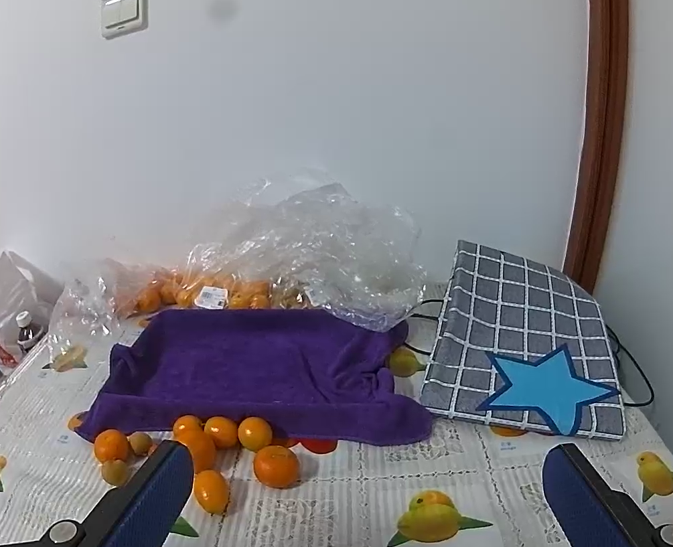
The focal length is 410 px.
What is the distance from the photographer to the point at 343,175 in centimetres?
67.9

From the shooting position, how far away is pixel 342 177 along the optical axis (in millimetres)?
680

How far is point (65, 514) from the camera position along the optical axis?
282mm

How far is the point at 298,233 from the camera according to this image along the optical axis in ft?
2.20

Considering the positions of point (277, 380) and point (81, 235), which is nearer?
point (277, 380)

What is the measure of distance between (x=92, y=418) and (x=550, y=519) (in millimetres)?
480

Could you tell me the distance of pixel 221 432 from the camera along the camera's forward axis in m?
0.38

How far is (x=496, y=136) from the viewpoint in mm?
635

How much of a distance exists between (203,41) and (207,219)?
12.34 inches

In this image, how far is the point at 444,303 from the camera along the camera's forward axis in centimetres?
57.4

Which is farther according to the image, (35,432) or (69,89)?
(69,89)

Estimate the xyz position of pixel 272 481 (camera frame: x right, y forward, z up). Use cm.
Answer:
(-5.9, 32.8, -18.1)

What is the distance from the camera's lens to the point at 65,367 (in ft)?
1.67

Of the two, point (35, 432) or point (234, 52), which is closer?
point (35, 432)

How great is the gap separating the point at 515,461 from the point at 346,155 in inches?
20.44

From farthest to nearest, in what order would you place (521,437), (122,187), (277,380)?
(122,187)
(277,380)
(521,437)

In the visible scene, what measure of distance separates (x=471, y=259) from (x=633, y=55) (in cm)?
46.0

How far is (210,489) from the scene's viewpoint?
0.31 meters

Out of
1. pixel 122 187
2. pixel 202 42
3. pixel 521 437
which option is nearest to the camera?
pixel 521 437

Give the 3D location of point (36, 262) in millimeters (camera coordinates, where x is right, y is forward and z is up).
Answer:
(-681, 757, 50)

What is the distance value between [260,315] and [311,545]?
1.156ft

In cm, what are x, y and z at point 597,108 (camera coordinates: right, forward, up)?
(42.7, 55.5, 29.6)

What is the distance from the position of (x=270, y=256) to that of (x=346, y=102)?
0.920 ft
